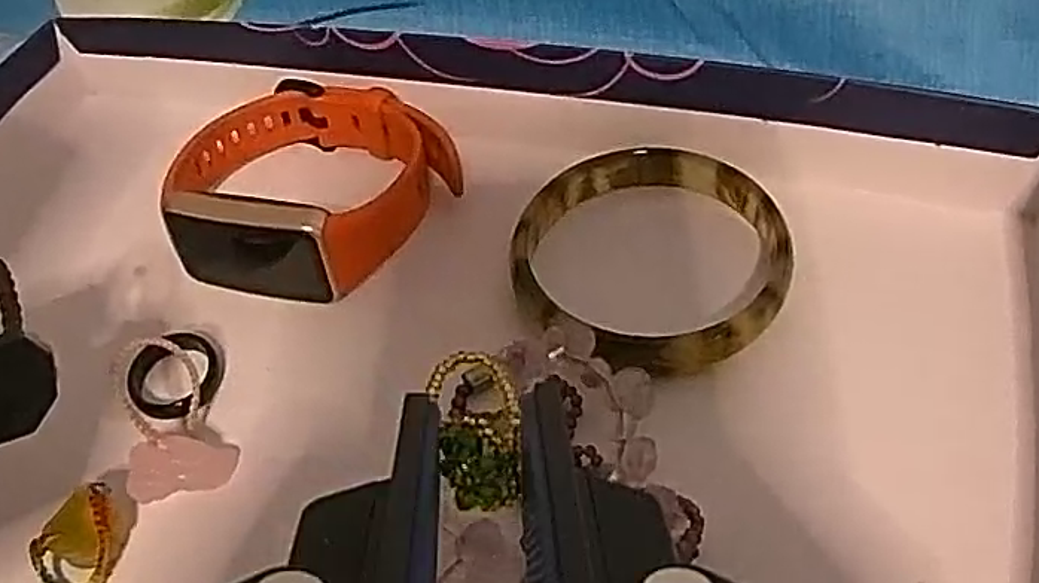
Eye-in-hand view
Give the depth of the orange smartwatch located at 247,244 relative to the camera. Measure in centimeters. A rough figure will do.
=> 20
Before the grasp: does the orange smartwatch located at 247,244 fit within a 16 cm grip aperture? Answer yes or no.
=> yes
